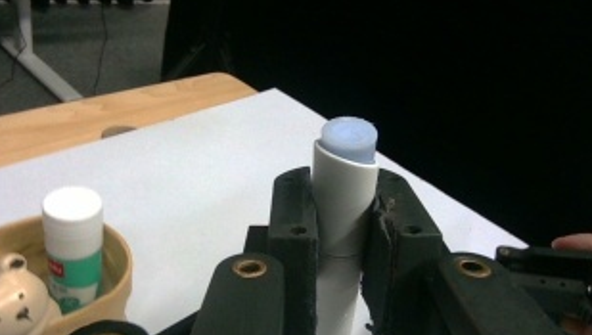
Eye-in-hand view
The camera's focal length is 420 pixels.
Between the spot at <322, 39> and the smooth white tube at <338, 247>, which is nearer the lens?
the smooth white tube at <338, 247>
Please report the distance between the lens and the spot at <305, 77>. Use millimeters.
about 1333mm
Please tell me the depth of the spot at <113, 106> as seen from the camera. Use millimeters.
about 491mm
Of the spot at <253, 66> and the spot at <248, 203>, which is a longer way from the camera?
the spot at <253, 66>
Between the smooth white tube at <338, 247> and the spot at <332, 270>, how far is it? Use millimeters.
about 6mm
